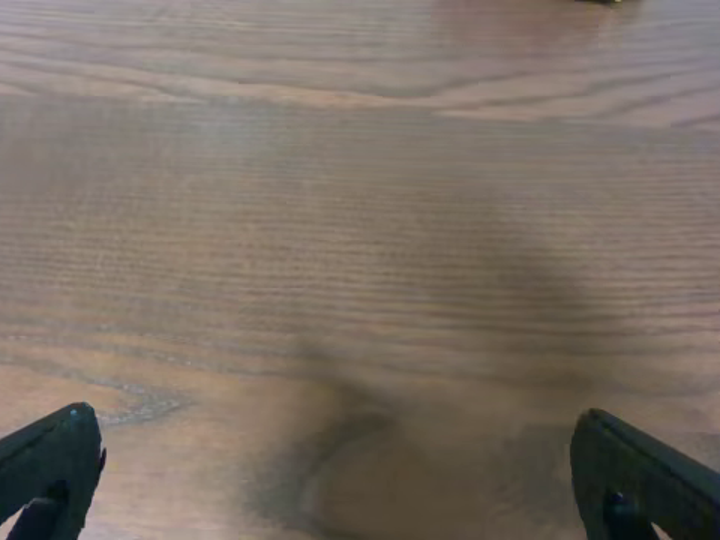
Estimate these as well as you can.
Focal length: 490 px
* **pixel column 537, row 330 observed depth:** 8 inches
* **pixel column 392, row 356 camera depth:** 8 inches
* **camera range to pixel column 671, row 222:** 10 inches
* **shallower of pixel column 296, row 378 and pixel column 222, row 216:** Pixel column 296, row 378
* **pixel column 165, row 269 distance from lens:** 9 inches
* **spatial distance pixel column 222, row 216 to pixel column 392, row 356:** 4 inches
